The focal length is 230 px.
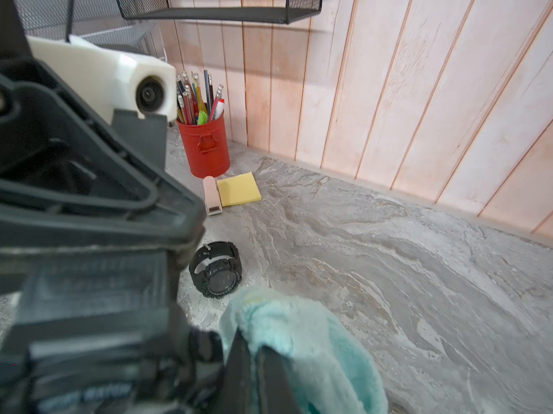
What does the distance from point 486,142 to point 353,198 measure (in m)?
0.204

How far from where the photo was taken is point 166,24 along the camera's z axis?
539mm

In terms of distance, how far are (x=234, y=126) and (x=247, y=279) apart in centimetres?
41.4

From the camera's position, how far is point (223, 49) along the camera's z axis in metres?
0.507

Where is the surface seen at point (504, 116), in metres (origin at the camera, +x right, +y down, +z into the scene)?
(0.323, -0.120, 0.362)

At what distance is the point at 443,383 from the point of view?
0.260 meters

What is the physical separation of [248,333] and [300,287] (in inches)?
10.27

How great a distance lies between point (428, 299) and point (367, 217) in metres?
0.141

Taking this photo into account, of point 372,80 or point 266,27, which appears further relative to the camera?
point 266,27

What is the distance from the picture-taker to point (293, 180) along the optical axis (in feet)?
1.599

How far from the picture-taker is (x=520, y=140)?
36.8 cm

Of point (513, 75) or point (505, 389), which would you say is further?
point (513, 75)

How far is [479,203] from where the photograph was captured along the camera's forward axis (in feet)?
1.430

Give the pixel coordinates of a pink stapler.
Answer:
(212,200)

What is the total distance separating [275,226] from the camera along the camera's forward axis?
401 mm

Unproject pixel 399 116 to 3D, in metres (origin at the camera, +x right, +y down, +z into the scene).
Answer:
(0.210, -0.146, 0.421)

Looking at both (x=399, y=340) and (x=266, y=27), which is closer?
(x=399, y=340)

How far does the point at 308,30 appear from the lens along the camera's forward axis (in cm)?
41.1
